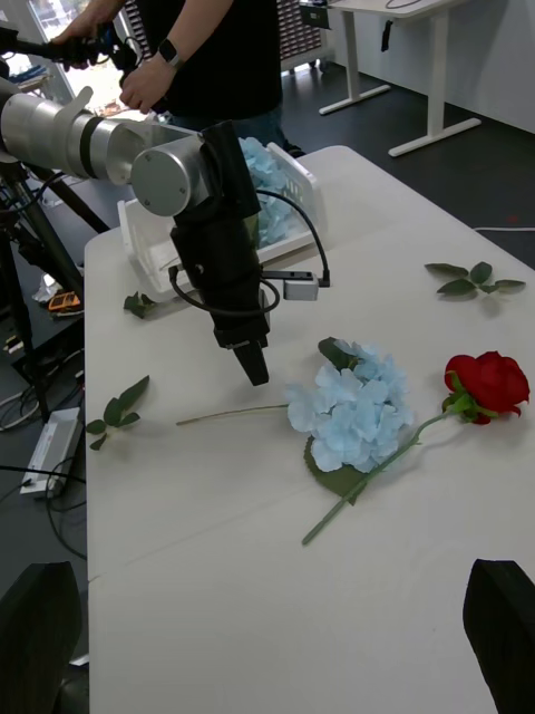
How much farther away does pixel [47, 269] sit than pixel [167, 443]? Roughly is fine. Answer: 56 cm
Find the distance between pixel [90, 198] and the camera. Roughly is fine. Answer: 346 cm
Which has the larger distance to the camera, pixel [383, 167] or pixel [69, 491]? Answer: pixel [383, 167]
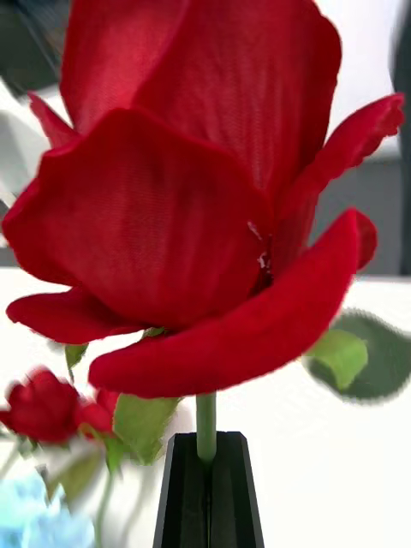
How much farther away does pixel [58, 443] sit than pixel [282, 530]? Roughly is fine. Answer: 9 cm
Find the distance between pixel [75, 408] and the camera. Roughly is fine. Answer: 35 cm
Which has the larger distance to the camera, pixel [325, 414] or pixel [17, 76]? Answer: pixel [17, 76]
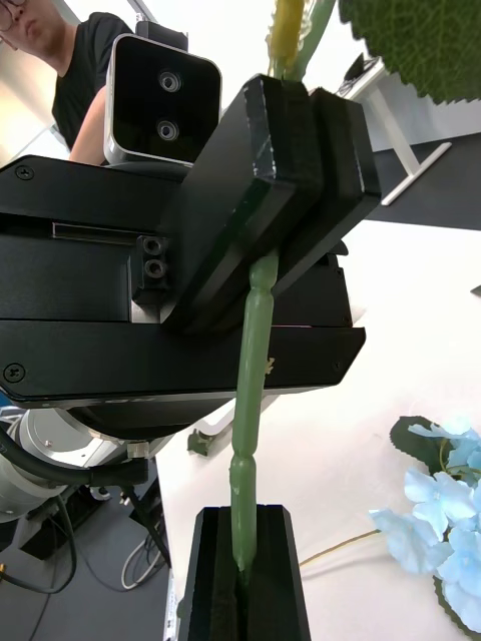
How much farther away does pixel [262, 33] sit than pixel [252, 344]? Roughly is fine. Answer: 301 cm
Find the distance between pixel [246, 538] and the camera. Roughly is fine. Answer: 8 cm
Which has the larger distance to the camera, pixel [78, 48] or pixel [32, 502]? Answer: pixel [78, 48]
